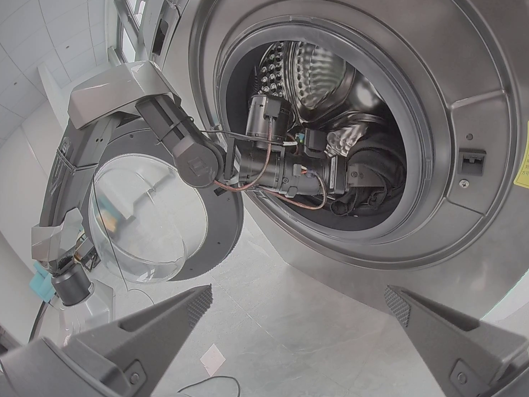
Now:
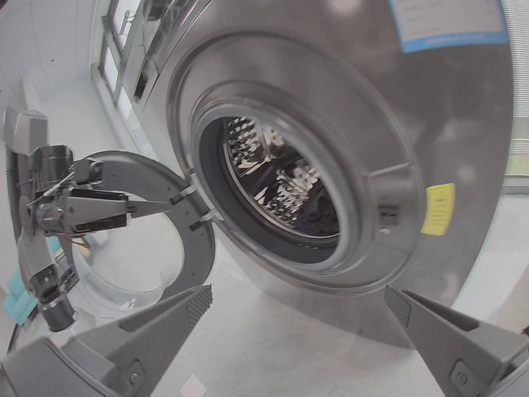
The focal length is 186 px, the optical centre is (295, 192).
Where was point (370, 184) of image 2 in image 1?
[452, 119]
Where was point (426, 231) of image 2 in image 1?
[517, 181]
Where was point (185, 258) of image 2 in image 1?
[209, 227]
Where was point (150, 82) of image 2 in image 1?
[170, 29]
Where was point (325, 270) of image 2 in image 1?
[376, 238]
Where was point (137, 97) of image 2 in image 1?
[156, 53]
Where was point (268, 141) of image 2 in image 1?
[299, 104]
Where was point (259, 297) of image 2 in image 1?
[286, 270]
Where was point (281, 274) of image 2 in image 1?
[315, 244]
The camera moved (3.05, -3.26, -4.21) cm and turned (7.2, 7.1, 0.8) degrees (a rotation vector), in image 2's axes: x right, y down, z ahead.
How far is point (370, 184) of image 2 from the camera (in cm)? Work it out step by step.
In image 1: (452, 119)
Lens distortion: too large to triangulate
Depth ≈ 16.4 cm
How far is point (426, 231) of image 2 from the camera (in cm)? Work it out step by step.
In image 1: (517, 181)
Lens distortion: too large to triangulate
Depth ≈ 14.8 cm
